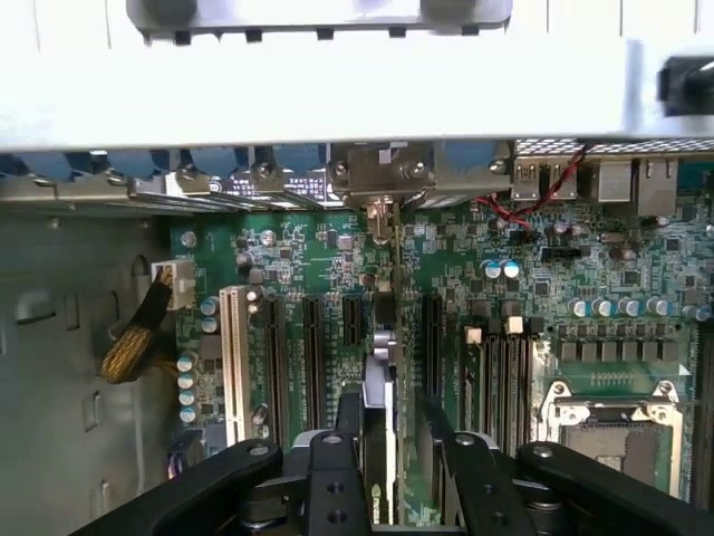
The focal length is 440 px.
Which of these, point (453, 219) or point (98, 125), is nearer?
point (98, 125)

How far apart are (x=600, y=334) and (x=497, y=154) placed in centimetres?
15.7

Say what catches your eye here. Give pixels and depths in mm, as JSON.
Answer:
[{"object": "gpu", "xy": [384, 390], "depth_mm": 141}]

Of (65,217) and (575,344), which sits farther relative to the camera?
(575,344)

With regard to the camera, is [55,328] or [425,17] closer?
[55,328]

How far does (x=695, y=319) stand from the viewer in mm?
225

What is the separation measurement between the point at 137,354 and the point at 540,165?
193 millimetres

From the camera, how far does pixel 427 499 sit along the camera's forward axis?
0.239 metres

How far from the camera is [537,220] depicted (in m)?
0.220

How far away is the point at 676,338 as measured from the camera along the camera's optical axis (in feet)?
0.743

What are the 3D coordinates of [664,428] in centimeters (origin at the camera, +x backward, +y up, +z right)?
(-22.9, -8.2, 16.2)

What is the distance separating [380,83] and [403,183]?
47 millimetres

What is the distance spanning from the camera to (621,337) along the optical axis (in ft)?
0.743

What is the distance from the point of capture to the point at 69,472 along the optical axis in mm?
162

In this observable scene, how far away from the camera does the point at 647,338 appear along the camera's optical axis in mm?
226

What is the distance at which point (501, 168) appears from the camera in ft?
0.375

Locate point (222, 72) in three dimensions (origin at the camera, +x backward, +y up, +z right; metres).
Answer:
(-0.073, 0.034, -0.022)

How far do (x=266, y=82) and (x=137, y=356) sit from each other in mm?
133
